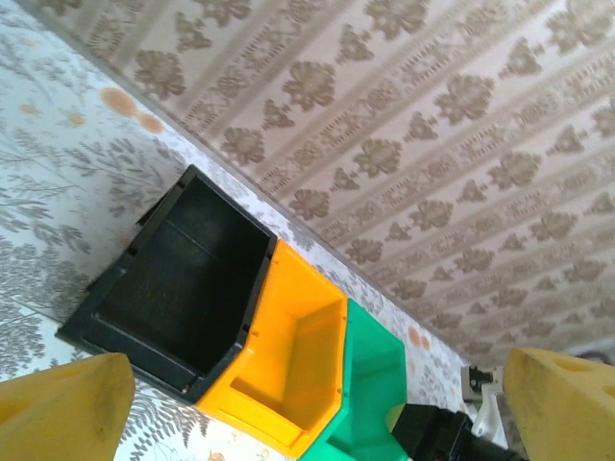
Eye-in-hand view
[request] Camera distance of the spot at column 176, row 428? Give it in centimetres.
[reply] 31.9cm.
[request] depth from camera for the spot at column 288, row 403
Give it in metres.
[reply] 0.395m.
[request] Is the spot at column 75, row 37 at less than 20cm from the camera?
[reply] No.
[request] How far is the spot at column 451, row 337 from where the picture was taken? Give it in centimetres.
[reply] 84.8cm.
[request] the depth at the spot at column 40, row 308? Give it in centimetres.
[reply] 28.6cm.
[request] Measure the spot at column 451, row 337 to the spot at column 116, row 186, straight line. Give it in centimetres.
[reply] 75.3cm.
